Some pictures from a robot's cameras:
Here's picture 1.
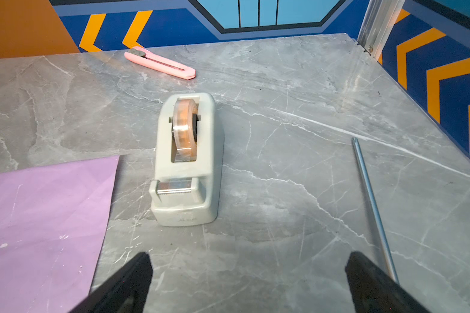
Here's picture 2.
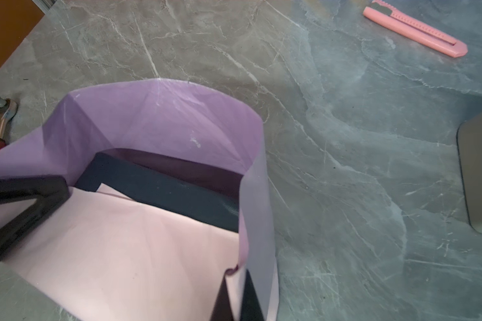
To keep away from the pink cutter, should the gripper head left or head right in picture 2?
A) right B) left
B
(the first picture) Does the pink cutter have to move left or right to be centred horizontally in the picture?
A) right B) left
A
